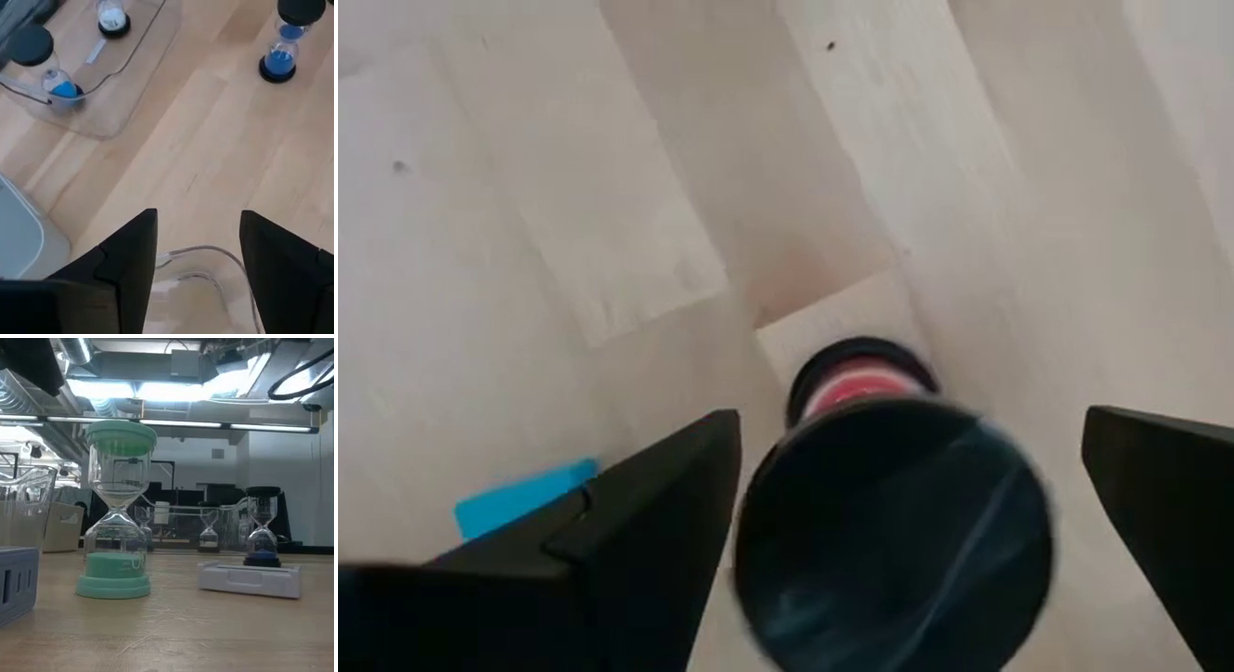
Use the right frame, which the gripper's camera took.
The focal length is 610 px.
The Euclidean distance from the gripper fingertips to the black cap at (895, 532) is 1.2 inches.
